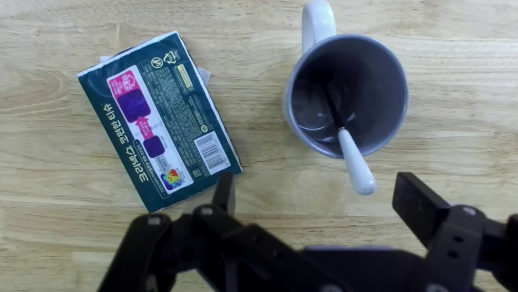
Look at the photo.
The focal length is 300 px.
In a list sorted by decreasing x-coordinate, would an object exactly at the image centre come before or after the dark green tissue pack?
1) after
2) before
2) before
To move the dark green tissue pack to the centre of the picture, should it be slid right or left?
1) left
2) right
2) right
